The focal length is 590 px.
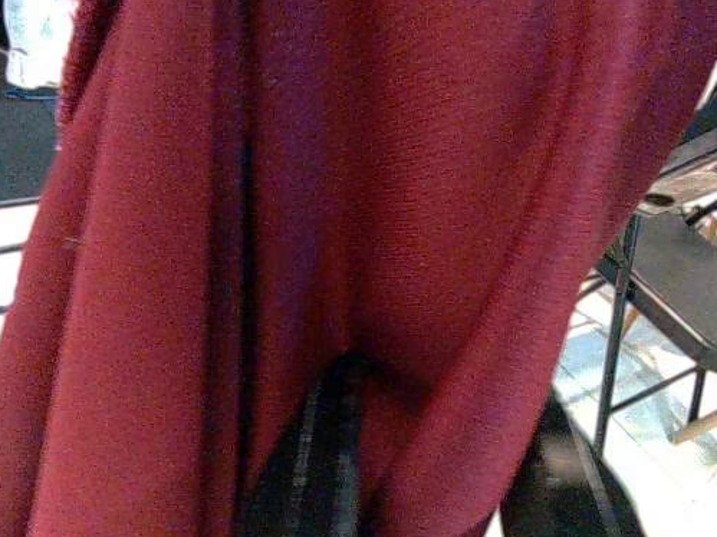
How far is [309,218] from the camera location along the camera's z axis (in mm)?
90

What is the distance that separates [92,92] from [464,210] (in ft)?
0.177

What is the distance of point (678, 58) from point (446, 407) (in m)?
0.050

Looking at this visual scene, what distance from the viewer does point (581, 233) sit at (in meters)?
0.061

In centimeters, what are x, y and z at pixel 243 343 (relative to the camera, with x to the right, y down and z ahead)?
(-1.7, 1.1, 8.7)

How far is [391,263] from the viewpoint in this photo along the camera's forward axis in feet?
0.298

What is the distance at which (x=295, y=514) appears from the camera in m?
0.067

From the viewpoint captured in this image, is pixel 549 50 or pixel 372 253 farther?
pixel 372 253

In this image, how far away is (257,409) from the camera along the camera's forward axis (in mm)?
88

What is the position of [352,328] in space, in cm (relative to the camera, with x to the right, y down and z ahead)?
(-0.1, 1.0, 9.2)

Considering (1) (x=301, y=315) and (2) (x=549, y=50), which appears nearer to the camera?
(2) (x=549, y=50)

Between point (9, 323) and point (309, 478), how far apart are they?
2.11 inches

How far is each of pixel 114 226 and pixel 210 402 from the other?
28mm

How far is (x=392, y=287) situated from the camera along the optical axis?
0.302 feet

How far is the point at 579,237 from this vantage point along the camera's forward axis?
61 millimetres

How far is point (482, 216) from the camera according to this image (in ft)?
0.248

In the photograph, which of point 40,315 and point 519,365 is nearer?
point 519,365

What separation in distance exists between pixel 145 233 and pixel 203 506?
45 mm

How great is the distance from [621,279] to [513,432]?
0.897 m

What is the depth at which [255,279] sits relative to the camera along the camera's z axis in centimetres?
9.1

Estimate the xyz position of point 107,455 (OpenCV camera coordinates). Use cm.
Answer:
(-3.4, 2.6, 7.9)
